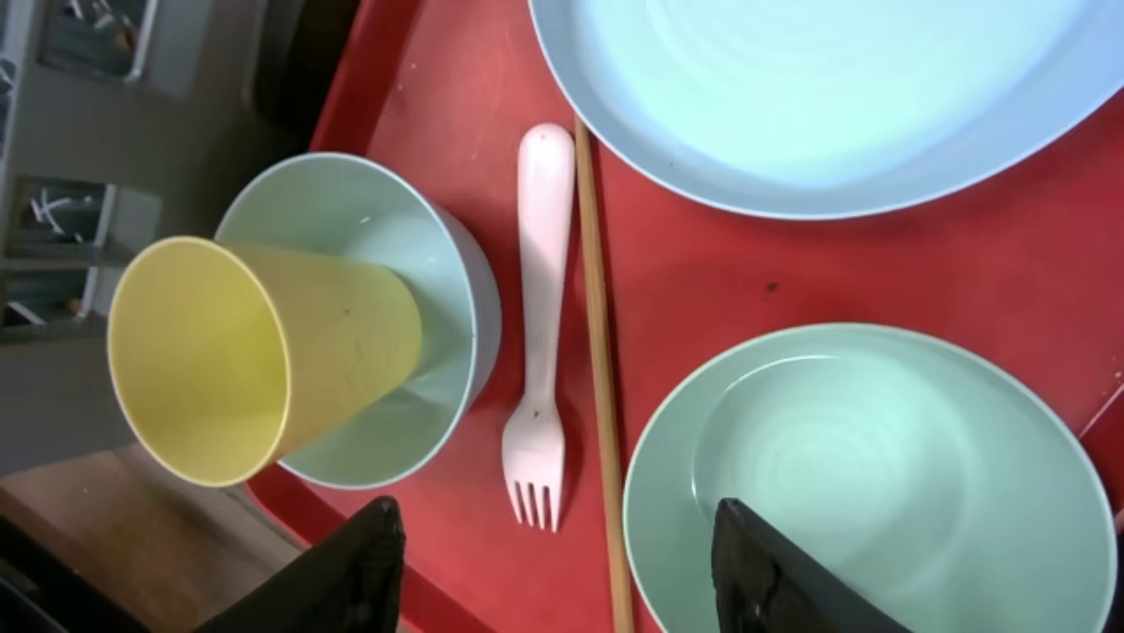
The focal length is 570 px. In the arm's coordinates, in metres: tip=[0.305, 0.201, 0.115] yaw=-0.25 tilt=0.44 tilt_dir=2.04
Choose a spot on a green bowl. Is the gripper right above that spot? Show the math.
Green bowl: at (852, 424)
Spot straight below the gripper: (655, 377)
Error right in the picture ≈ 0.067 m
Error up in the picture ≈ -0.010 m
Picture right, in the arm's axes = (cos(yaw), sin(yaw)) = (cos(-0.25), sin(-0.25)) = (0.969, -0.247)
Picture up, in the arm's axes = (-sin(yaw), cos(yaw)) = (0.247, 0.969)
Move = error right * picture right + error up * picture up = 0.067 * (0.969, -0.247) + (-0.010) * (0.247, 0.969) = (0.062, -0.026) m
Goal = tip + move = (0.305, 0.201) + (0.062, -0.026) = (0.367, 0.175) m
Length of the move = sqrt(0.062^2 + (-0.026)^2) = 0.067 m
Lined up (within 0.02 m)? 0.067 >= 0.02, so no
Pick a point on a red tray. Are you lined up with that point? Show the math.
Red tray: at (986, 269)
Spot straight below the gripper: (655, 377)
Error right in the picture ≈ 0.102 m
Error up in the picture ≈ 0.042 m
Picture right, in the arm's axes = (cos(yaw), sin(yaw)) = (cos(-0.25), sin(-0.25)) = (0.969, -0.247)
Picture up, in the arm's axes = (-sin(yaw), cos(yaw)) = (0.247, 0.969)
Move = error right * picture right + error up * picture up = 0.102 * (0.969, -0.247) + 0.042 * (0.247, 0.969) = (0.109, 0.016) m
Goal = tip + move = (0.305, 0.201) + (0.109, 0.016) = (0.414, 0.217) m
Length of the move = sqrt(0.109^2 + 0.016^2) = 0.110 m
Lined up (within 0.02 m)? 0.110 >= 0.02, so no
